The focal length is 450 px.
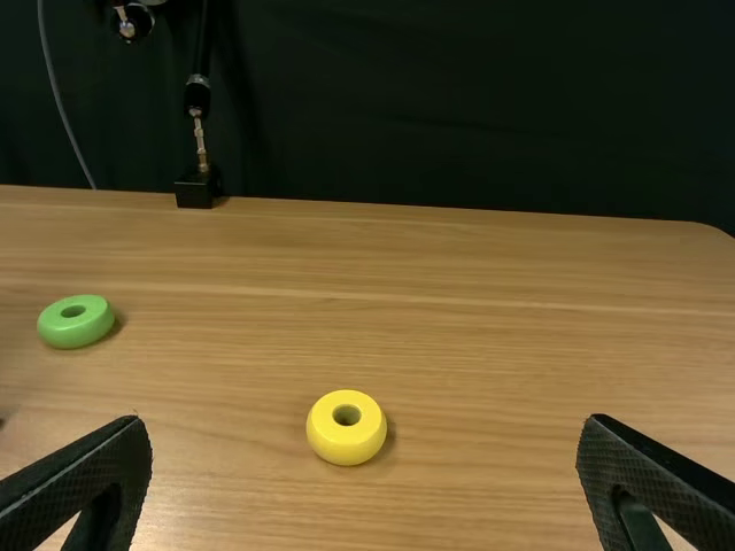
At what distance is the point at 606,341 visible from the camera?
378 mm

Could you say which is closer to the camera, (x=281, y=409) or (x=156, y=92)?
(x=281, y=409)

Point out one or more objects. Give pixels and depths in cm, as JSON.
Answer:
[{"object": "dark curtain", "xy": [458, 103], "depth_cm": 63.8}]

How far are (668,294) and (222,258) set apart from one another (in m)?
0.461

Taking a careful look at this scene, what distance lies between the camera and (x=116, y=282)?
16.64 inches

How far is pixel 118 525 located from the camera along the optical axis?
0.084 m

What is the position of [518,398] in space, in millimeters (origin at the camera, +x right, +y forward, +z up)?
(113, 316, -87)

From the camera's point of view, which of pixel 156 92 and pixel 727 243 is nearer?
pixel 727 243

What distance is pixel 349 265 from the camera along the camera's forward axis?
1.539ft

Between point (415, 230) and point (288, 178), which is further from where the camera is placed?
point (288, 178)

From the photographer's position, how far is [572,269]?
0.484 metres

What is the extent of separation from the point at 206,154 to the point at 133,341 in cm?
32.9

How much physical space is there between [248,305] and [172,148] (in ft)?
1.347

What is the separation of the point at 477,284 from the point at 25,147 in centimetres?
72.5

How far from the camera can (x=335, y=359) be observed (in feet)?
1.131

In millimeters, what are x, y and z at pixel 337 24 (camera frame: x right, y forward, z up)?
(-31, 603, 345)

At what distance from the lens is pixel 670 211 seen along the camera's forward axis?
0.688 metres

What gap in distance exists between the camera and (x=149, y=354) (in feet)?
1.116
